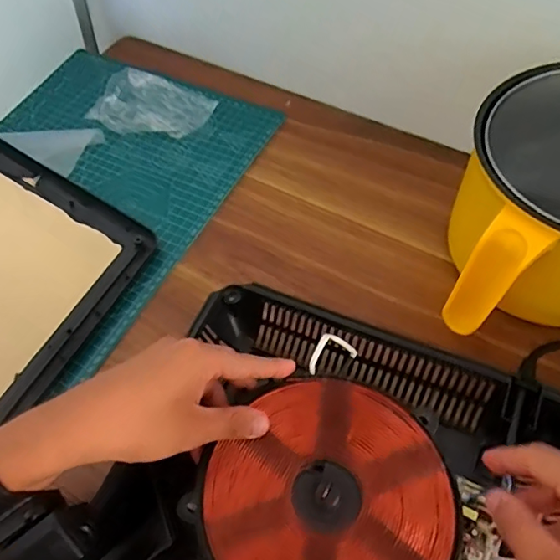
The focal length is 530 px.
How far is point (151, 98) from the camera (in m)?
0.56
